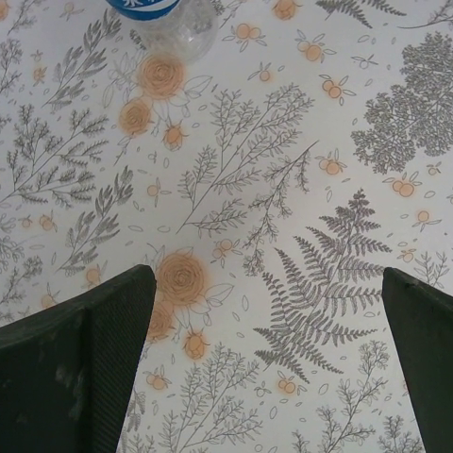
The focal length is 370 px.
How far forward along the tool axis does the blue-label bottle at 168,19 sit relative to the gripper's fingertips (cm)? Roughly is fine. 17
